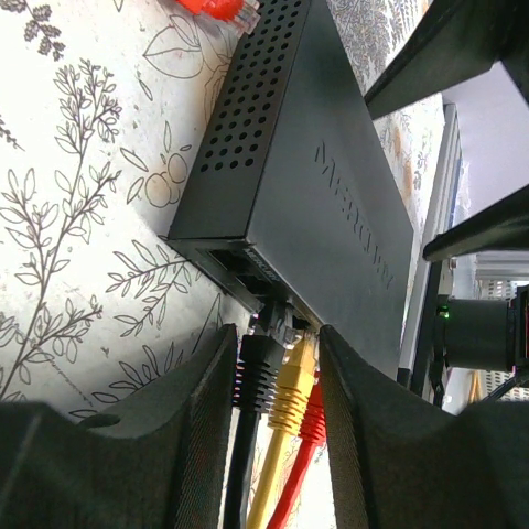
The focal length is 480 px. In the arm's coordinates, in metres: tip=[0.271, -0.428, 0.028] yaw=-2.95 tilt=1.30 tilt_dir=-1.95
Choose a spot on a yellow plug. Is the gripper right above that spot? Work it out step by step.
Yellow plug: at (297, 371)
Where the gripper would land: (277, 329)
Error right in the image ≈ 0.003 m
Error up in the image ≈ -0.014 m
Image right, in the arm's axes = (cos(yaw), sin(yaw)) = (cos(-2.95), sin(-2.95)) = (-0.982, -0.190)
Image up, in the arm's axes = (-sin(yaw), cos(yaw)) = (0.190, -0.982)
Move = error right * image right + error up * image up = 0.003 * (-0.982, -0.190) + (-0.014) * (0.190, -0.982) = (-0.006, 0.013) m
New position = tip + move = (0.271, -0.428) + (-0.006, 0.013) = (0.265, -0.415) m
Length of the move = sqrt((-0.006)^2 + 0.013^2) = 0.014 m
Lined up (within 0.02 m)? 0.014 < 0.02, so yes
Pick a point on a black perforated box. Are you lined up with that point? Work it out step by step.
Black perforated box: at (293, 228)
Where the gripper would land: (277, 329)
Error right in the image ≈ -0.010 m (as if seen from straight overhead; perspective puts the point's pixel right of the landing spot)
Error up in the image ≈ 0.029 m
Image right, in the arm's axes = (cos(yaw), sin(yaw)) = (cos(-2.95), sin(-2.95)) = (-0.982, -0.190)
Image up, in the arm's axes = (-sin(yaw), cos(yaw)) = (0.190, -0.982)
Move = error right * image right + error up * image up = -0.010 * (-0.982, -0.190) + 0.029 * (0.190, -0.982) = (0.015, -0.027) m
New position = tip + move = (0.271, -0.428) + (0.015, -0.027) = (0.286, -0.455) m
Length of the move = sqrt(0.015^2 + (-0.027)^2) = 0.031 m
Lined up (within 0.02 m)? 0.031 >= 0.02, so no
